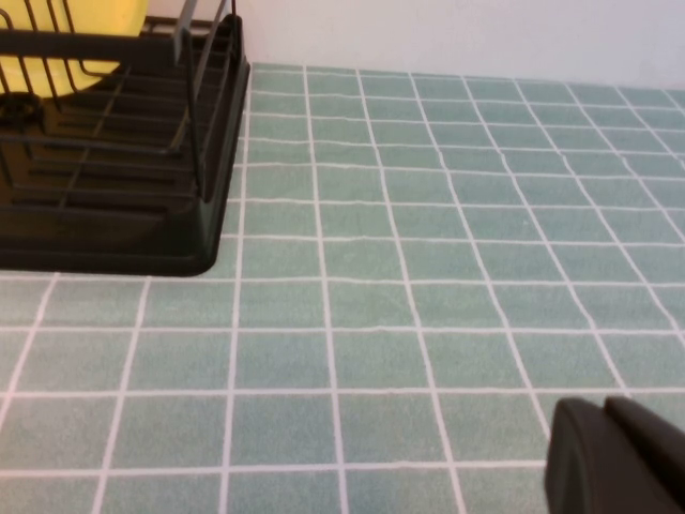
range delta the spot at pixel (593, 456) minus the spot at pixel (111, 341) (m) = -0.210
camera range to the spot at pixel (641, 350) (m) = 0.328
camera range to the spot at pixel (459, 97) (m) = 0.522
